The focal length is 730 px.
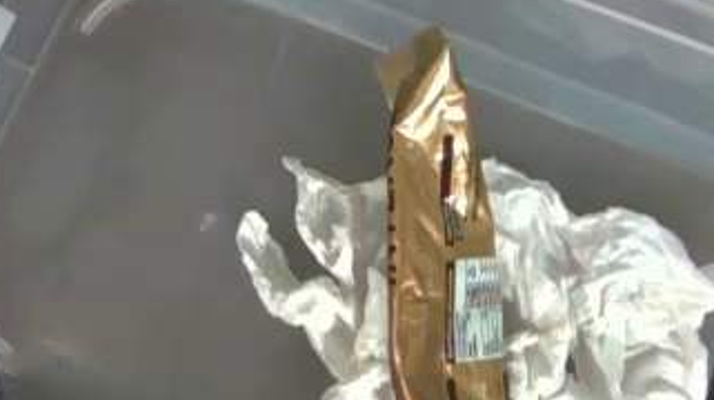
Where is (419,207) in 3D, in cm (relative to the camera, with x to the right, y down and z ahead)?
(1.8, 0.2, 21.2)

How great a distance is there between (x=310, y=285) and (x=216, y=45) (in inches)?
3.95

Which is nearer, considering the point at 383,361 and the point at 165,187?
the point at 383,361

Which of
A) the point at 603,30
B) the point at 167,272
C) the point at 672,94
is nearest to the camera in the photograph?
the point at 603,30

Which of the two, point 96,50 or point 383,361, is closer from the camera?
point 383,361

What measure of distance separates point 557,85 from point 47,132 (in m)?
0.190

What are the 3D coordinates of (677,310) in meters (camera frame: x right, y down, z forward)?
(0.101, 0.035, 0.231)

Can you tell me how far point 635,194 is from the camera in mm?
252

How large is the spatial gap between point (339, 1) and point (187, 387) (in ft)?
0.484

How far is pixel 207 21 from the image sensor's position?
272mm

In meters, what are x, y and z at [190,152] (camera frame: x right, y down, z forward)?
(-0.062, -0.018, 0.268)

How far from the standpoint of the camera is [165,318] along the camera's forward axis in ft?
0.862

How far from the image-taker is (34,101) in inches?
10.86

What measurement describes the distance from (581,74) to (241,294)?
14.0cm

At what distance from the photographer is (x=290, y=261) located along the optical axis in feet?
0.852

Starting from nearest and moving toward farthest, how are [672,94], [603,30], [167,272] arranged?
[603,30] < [672,94] < [167,272]

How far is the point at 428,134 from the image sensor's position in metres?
0.211

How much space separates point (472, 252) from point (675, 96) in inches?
3.08

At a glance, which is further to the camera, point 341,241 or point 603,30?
point 341,241

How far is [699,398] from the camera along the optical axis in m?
0.232

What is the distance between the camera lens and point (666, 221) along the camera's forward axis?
0.819 ft

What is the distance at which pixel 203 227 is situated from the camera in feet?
0.868
